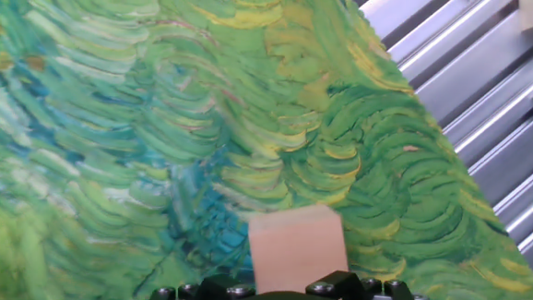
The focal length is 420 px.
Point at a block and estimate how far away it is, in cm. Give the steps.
Location: (298, 250)
Edge pixels: (252, 257), (343, 243)
Size in pixels = √((343 − 252)² + (257 − 243)²) = 92 px
Actual size ≈ 6.0 cm
Distance from the camera = focal length × actual size / size in pixels = 420 × 6.0 / 92 = 27.4 cm
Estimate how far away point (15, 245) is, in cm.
30.5
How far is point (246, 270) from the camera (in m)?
0.323
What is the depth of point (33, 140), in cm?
30.5
